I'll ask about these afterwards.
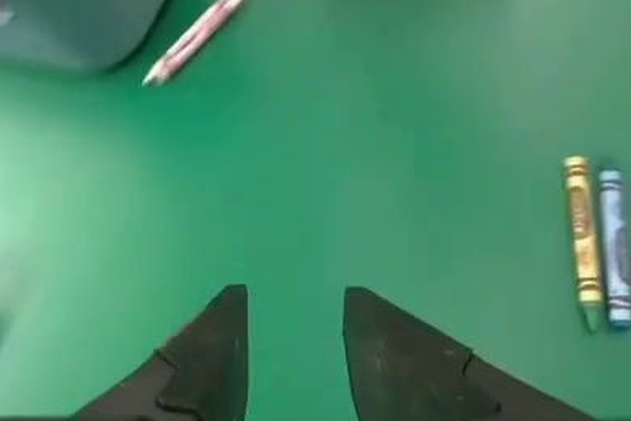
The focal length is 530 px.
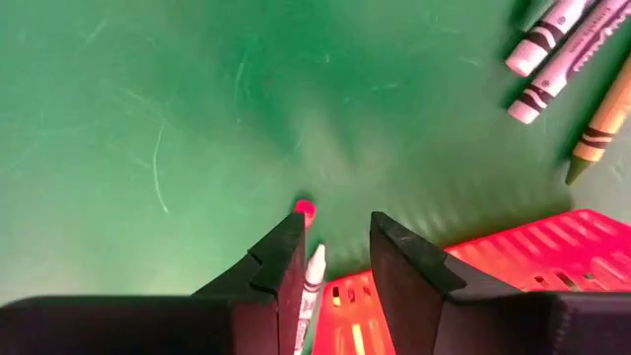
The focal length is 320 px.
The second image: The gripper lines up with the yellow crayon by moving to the right.
